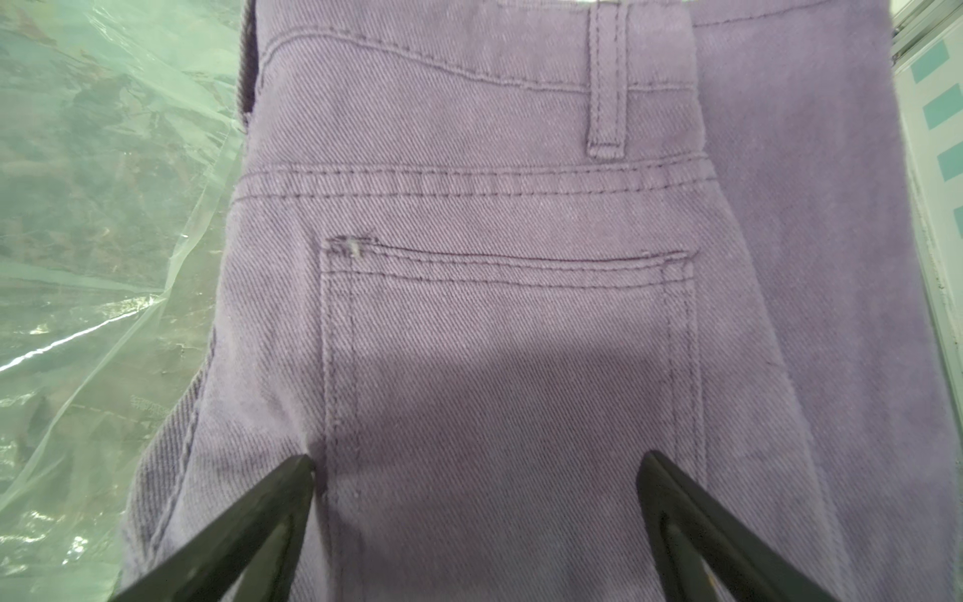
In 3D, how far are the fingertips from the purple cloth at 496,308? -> 5.0 centimetres
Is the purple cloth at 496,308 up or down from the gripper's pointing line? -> up
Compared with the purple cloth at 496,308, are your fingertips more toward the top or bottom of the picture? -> bottom
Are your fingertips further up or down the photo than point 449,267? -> down
